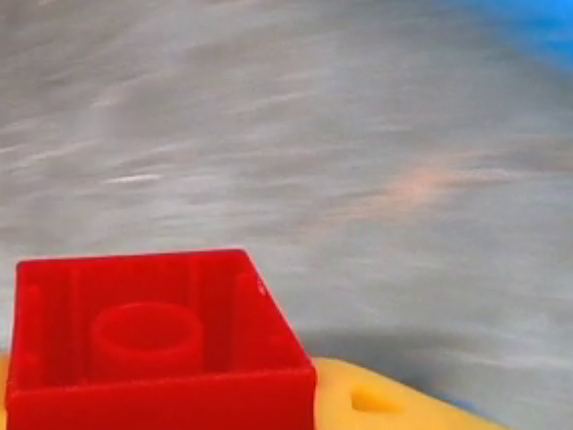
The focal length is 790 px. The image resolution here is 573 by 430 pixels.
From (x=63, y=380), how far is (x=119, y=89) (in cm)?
10.9

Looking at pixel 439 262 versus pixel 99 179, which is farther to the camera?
pixel 439 262

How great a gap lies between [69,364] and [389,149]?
140 mm

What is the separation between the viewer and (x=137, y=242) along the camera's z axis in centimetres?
18.2

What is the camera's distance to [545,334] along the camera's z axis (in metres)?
0.23

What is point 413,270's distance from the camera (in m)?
0.21

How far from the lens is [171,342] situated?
75 millimetres

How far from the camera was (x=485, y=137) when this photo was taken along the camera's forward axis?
21.2 cm

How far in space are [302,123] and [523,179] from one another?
6.5cm

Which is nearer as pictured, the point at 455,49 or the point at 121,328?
the point at 121,328

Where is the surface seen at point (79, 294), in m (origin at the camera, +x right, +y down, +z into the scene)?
(-0.021, 0.008, 0.078)

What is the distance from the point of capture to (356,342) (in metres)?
0.21

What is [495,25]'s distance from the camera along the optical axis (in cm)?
20.5

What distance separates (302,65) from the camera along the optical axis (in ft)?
0.61

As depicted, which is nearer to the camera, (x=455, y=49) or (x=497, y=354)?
(x=455, y=49)

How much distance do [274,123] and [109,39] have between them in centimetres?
4.4

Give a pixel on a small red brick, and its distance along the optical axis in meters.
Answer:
(155,372), 0.070 meters

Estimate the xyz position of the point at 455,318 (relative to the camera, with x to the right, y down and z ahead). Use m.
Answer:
(0.043, 0.026, 0.222)
